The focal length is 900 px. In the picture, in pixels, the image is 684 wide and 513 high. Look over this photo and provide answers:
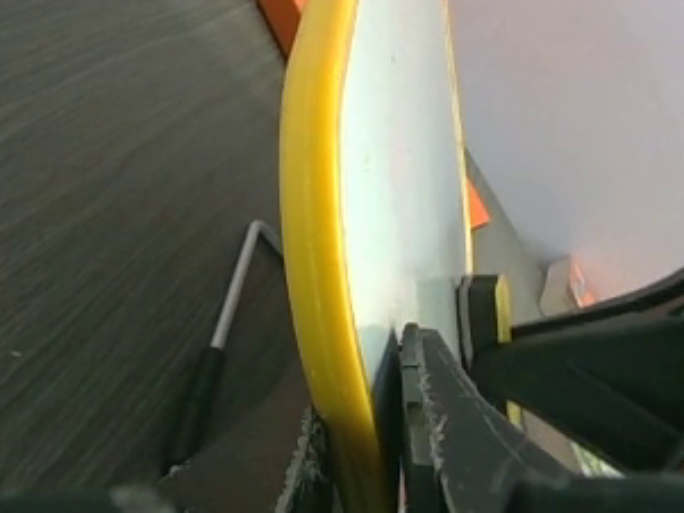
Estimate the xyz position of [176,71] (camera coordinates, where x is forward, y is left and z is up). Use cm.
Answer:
(39.9, 7.3, 8.2)

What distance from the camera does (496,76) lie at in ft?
2.606

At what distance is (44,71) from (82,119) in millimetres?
21

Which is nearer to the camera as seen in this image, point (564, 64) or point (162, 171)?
point (162, 171)

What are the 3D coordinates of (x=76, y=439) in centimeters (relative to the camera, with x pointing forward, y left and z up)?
(25.5, 7.4, -5.1)

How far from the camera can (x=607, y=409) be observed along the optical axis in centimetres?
32.3

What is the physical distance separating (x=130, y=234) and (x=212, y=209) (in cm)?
6.0

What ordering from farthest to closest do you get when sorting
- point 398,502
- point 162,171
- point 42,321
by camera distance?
point 162,171 → point 42,321 → point 398,502

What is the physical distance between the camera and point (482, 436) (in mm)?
94

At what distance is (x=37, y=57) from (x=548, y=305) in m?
0.548

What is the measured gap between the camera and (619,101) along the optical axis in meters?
0.776

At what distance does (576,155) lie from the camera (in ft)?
2.638

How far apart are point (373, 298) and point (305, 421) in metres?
0.028

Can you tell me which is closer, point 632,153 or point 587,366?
point 587,366

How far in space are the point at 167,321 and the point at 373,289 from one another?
0.660 feet

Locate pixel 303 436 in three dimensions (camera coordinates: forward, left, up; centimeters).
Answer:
(9.6, 0.4, -1.9)

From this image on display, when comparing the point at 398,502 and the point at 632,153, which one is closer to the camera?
the point at 398,502

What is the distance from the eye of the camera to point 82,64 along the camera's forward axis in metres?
0.338

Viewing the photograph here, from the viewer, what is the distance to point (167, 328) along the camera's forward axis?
312 millimetres

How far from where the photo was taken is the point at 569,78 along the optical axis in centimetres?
77.9

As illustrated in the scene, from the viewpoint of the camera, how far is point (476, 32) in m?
0.785

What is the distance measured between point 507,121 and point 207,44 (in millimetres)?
430

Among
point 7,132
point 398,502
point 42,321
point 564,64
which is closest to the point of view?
point 398,502
